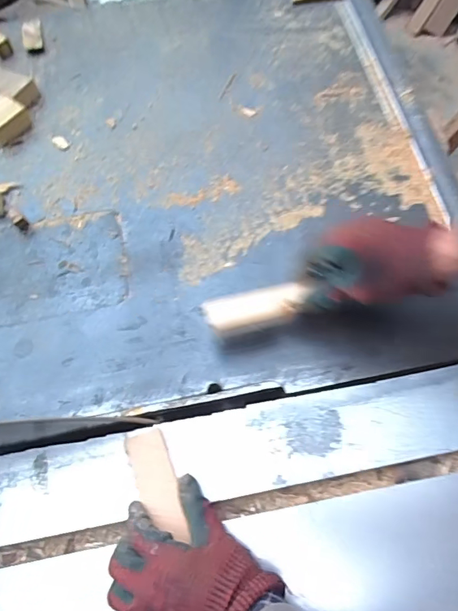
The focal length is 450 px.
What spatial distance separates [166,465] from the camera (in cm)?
45.3

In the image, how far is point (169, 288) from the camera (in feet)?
1.789

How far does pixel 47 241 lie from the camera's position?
1.917 ft

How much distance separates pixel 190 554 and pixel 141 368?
0.206 metres

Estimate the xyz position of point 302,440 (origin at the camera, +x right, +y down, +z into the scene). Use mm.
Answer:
(77, 140, 462)

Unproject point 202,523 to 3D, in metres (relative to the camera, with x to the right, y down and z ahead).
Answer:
(-0.024, 0.197, 0.401)

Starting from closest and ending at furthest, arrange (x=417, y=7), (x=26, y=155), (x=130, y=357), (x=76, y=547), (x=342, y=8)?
(x=76, y=547) → (x=130, y=357) → (x=26, y=155) → (x=342, y=8) → (x=417, y=7)

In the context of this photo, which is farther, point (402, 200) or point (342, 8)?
point (342, 8)

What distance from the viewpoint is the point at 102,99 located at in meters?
0.688

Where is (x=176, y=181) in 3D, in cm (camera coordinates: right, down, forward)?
(-6.9, -16.5, 61.7)

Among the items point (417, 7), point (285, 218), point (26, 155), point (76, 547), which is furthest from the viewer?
point (417, 7)

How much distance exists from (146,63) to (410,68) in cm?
150.5

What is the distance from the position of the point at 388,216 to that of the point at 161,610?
1.619 ft

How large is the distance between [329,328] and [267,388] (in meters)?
0.105

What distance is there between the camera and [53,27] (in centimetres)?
76.1

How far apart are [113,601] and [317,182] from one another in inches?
20.41

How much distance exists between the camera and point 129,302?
542 mm

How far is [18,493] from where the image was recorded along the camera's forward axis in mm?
450

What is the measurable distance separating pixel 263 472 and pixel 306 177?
1.240 feet

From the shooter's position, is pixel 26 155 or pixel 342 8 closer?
pixel 26 155

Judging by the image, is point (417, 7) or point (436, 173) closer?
point (436, 173)

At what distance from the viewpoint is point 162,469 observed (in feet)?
1.477

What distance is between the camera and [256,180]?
2.018ft
